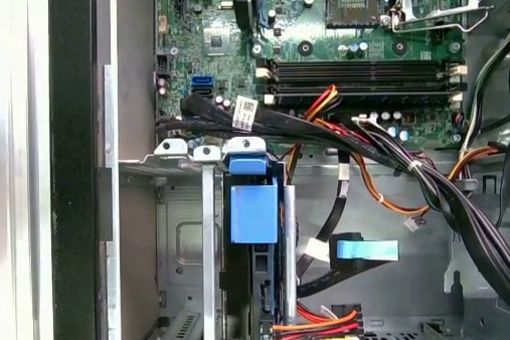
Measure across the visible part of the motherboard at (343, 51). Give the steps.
Actual size ≈ 24.2 cm
Edges: (156, 51), (462, 51)
Size in the image = 462 - 156 = 306 px
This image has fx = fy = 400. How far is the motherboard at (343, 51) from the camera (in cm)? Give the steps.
Distance = focal length · actual size / size in the image = 400 · 24.2 / 306 = 31.6 cm
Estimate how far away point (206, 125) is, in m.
0.262
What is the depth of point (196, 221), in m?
0.333
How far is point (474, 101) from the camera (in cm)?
30.9
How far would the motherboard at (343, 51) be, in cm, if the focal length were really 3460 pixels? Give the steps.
Distance = focal length · actual size / size in the image = 3460 · 24.2 / 306 = 273.6 cm
